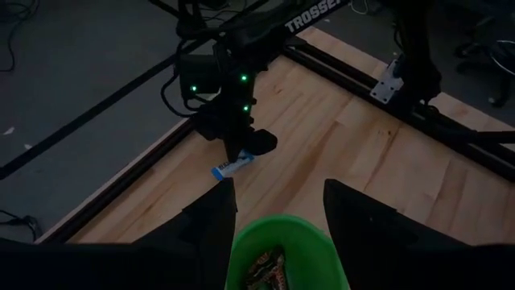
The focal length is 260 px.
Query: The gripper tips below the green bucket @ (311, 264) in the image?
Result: no
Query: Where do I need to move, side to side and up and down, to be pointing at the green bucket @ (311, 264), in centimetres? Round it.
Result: right: 7 centimeters, down: 26 centimeters
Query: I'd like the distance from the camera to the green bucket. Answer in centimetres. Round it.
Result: 41 centimeters
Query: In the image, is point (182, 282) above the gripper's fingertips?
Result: no
